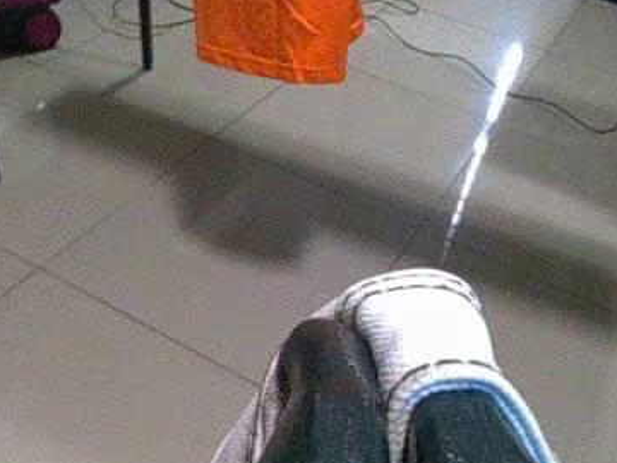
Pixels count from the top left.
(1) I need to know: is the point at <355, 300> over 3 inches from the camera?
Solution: Yes
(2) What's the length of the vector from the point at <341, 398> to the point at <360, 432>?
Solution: 0.5 centimetres
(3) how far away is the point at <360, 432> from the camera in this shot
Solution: 6.6 centimetres
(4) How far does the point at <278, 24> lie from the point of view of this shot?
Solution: 81.6 centimetres
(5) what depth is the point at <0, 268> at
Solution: 117.2 centimetres
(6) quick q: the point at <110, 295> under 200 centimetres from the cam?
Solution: Yes
